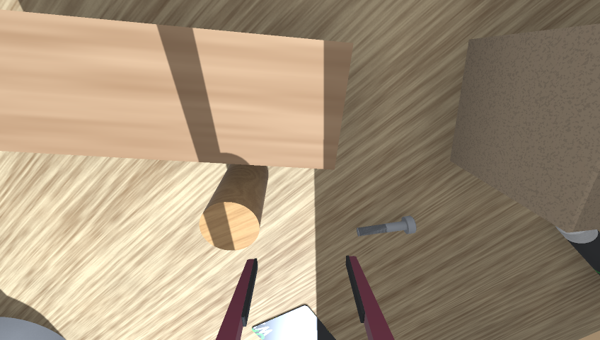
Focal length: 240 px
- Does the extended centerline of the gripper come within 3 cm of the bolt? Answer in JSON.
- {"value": false}
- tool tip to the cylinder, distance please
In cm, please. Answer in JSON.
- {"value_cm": 6.5}
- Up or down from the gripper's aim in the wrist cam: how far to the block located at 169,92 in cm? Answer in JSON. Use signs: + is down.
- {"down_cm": -9.6}
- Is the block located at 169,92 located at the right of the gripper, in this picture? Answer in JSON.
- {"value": false}
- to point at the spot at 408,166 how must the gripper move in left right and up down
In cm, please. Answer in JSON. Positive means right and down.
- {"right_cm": 6.7, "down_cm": -4.8}
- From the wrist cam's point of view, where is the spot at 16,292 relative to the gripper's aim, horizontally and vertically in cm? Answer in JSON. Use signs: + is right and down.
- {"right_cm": -20.9, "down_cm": 4.7}
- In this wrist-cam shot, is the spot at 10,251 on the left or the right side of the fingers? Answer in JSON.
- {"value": "left"}
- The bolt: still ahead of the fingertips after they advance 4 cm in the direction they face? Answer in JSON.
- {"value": false}
